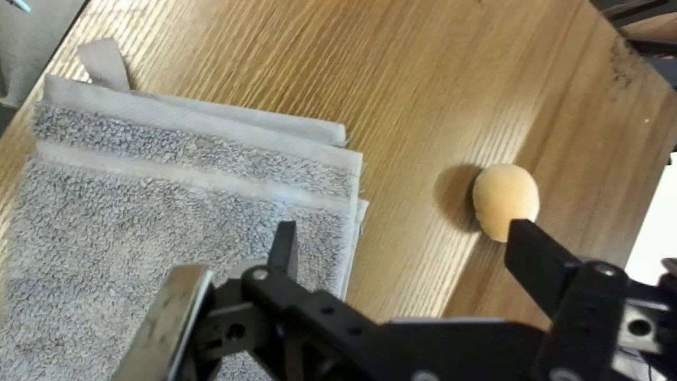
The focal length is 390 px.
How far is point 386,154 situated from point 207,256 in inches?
5.13

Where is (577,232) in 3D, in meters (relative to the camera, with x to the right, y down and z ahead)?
(0.205, 0.036, 0.332)

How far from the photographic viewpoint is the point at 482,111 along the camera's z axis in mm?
289

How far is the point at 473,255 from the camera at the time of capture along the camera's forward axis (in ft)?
0.961

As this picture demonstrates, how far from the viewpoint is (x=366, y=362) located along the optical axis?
7.5 centimetres

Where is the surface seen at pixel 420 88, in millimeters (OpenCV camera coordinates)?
(57, -71, 269)

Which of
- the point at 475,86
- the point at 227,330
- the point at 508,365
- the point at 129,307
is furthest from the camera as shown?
the point at 475,86

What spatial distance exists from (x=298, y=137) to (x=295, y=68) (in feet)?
0.139

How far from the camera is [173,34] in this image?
21.1 centimetres

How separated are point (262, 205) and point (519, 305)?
22.3 cm

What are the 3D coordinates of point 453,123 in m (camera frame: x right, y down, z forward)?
(0.083, -0.049, 0.281)

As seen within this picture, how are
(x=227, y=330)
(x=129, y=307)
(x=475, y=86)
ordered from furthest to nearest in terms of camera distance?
(x=475, y=86) → (x=129, y=307) → (x=227, y=330)

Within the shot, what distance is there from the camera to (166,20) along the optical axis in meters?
0.209

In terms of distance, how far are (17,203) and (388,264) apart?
0.693 ft

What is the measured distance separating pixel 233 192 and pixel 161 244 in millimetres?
47

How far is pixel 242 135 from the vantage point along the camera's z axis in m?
0.225

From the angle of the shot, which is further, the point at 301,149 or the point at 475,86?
the point at 475,86

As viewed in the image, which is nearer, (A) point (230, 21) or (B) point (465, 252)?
(A) point (230, 21)

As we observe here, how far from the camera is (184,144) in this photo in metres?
0.215

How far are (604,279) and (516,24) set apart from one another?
251 mm

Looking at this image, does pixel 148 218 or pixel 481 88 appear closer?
pixel 148 218

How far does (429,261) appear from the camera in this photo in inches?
10.97

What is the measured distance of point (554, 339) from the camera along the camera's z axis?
7.9cm
